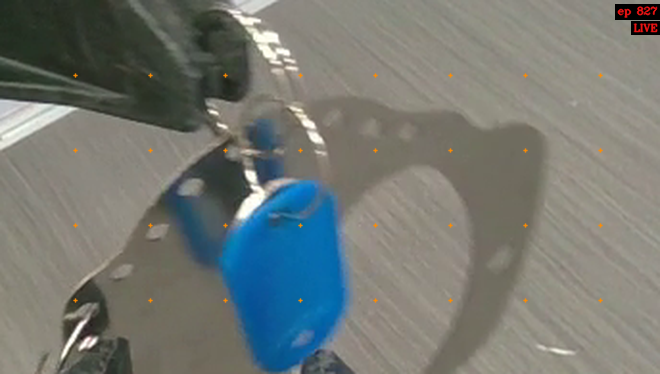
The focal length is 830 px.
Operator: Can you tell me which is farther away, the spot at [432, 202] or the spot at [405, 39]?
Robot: The spot at [405, 39]
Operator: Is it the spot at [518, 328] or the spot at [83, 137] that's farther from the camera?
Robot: The spot at [83, 137]
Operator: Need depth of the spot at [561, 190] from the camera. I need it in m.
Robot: Roughly 0.661 m
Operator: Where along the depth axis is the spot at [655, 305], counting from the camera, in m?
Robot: Roughly 0.595 m
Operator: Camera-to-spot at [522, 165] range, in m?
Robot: Roughly 0.679 m
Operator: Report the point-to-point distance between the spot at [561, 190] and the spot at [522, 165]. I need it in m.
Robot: Roughly 0.036 m
